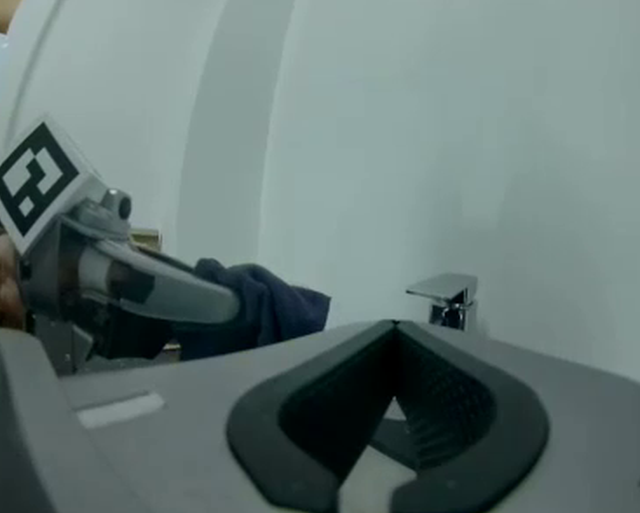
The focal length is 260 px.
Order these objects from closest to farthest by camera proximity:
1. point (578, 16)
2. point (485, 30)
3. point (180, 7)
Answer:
point (578, 16) < point (485, 30) < point (180, 7)

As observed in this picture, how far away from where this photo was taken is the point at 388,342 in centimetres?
10.4

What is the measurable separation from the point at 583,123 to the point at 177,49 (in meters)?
1.052

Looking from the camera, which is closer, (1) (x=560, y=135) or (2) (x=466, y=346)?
(2) (x=466, y=346)

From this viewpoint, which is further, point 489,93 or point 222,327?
point 489,93

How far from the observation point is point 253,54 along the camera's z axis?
569mm

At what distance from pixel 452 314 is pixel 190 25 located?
42.74 inches

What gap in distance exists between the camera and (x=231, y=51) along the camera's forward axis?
1.761ft

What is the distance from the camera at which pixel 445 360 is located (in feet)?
0.244

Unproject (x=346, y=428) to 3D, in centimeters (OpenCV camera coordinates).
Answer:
(0.6, 6.0, 8.8)

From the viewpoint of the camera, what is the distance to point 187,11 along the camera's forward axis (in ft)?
2.128

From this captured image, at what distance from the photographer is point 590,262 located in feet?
0.580

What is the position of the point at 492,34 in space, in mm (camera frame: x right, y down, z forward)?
(214, -290, 215)

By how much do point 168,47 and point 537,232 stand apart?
3.493 ft

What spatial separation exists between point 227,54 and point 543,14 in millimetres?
663

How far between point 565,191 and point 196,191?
65.5cm

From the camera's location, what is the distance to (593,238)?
0.562ft

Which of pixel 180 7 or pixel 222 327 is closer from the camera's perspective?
pixel 222 327

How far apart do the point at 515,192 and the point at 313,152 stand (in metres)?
0.386

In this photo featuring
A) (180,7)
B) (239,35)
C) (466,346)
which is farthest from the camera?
(180,7)

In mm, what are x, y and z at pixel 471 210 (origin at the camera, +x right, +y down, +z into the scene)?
(178, -50, 274)

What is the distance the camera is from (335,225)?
1.505 ft

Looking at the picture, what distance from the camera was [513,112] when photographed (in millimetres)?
218
